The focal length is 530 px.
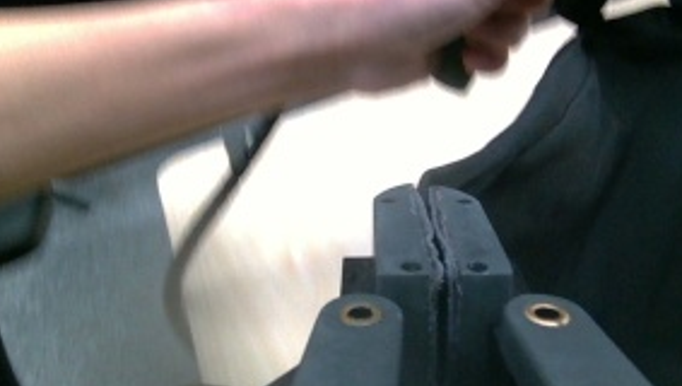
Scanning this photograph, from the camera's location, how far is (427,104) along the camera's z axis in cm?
46.7

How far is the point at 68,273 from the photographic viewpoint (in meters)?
1.413

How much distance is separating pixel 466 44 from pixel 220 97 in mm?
112

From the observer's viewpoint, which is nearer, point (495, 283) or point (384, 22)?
point (495, 283)

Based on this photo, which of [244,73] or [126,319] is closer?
[244,73]

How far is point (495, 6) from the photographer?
0.674ft

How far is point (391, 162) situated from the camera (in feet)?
1.359

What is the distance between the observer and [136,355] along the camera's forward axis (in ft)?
3.924

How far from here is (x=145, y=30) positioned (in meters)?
0.208

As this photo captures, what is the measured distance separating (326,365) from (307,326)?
0.858ft

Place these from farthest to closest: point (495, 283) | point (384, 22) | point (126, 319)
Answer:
point (126, 319)
point (384, 22)
point (495, 283)

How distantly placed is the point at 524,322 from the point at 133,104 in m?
0.186

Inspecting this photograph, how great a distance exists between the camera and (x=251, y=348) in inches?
12.23

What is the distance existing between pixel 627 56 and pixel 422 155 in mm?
195

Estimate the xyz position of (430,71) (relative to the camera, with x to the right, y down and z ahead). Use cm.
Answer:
(4.2, -5.7, 24.4)

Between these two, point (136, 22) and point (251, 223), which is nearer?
point (136, 22)

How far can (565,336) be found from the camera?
65 mm

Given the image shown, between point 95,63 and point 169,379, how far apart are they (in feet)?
3.502

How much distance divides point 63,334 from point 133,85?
125.7 cm

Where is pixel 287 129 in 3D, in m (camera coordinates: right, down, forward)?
(-0.047, -0.057, 0.477)

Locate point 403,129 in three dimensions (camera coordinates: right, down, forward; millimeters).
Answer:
(54, -54, 445)

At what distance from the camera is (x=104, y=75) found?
20.7cm

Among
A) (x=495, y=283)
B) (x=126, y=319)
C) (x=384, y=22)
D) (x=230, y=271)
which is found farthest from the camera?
(x=126, y=319)
